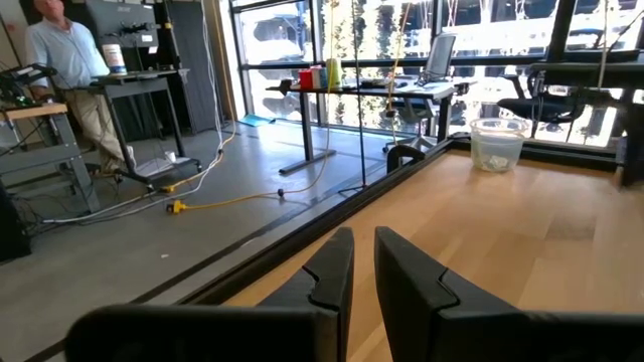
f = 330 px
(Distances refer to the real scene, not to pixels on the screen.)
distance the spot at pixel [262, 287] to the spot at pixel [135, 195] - 2.80 m
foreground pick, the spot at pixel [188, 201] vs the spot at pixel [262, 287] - The spot at pixel [262, 287]
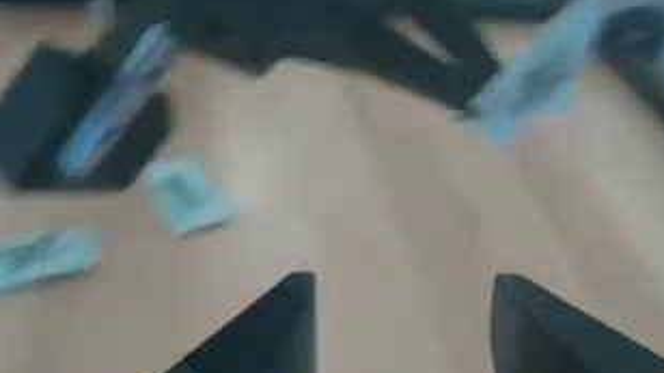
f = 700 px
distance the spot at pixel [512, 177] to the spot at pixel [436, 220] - 0.08 m
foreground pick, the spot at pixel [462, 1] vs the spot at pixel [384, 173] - The spot at pixel [384, 173]
